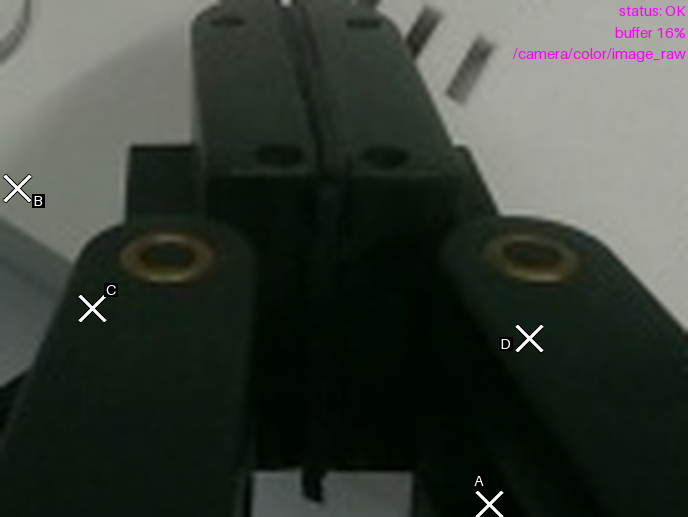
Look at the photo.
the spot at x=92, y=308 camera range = 7.0 centimeters
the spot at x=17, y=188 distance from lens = 10.4 centimeters
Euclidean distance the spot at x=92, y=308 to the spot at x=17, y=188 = 3.9 centimeters
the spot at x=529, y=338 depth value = 7.2 centimeters
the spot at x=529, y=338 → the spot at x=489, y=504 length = 1.3 centimeters
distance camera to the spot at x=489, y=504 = 7.7 centimeters
